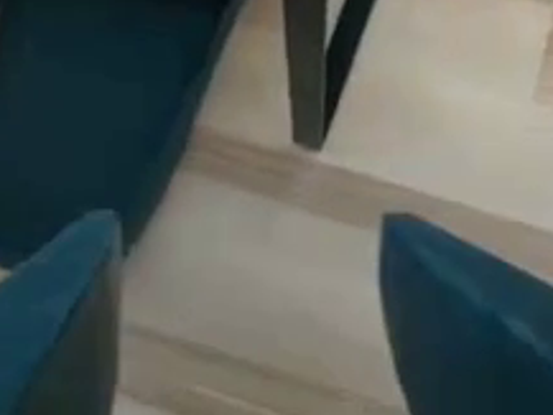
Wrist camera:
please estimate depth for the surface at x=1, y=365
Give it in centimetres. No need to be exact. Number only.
6
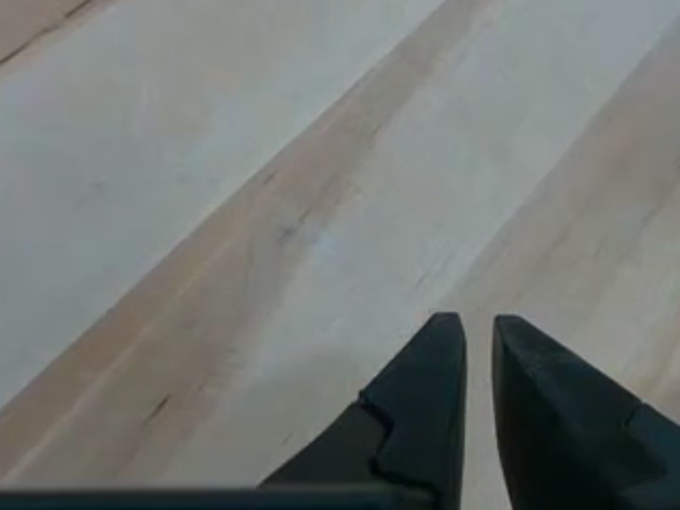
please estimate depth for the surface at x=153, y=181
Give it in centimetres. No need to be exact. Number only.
14
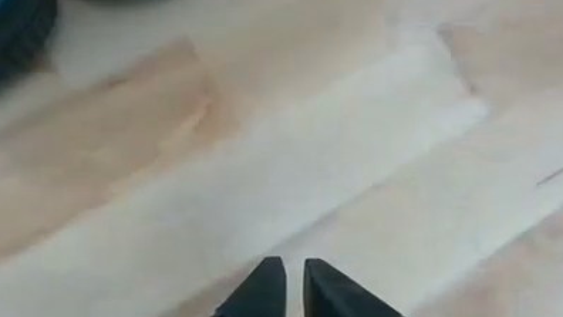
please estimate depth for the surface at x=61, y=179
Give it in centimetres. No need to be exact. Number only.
16
